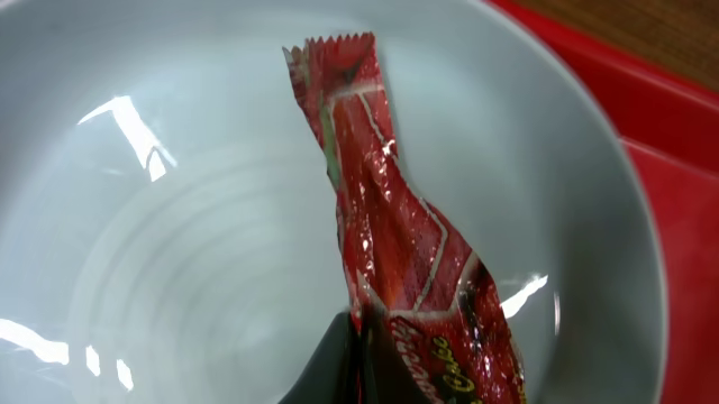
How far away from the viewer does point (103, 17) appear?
3.31 inches

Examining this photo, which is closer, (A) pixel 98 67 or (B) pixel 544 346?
(A) pixel 98 67

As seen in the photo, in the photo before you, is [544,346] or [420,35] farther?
[544,346]

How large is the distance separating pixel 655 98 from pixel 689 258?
0.058 m

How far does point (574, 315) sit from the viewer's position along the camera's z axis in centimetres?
11.1

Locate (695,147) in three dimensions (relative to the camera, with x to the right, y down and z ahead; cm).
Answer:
(10.0, -1.7, 10.7)

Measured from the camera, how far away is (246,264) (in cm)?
9.6

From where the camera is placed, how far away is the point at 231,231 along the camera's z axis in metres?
0.094

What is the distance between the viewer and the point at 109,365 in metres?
0.094

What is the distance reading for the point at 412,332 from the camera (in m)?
0.098

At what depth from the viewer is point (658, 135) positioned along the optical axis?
105mm

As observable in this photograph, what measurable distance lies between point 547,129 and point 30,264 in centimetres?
13.6

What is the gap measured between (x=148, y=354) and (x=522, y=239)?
10.8 cm

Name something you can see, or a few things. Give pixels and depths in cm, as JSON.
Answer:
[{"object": "light blue plate", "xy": [170, 226], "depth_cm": 9.2}, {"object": "red-and-white wrapper", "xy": [393, 226], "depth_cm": 9.6}]

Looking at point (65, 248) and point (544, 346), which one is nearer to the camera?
point (65, 248)

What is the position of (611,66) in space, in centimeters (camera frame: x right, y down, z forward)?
(6.3, -3.5, 9.1)

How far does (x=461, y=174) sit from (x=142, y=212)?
0.276ft

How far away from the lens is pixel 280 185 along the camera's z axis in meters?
0.095
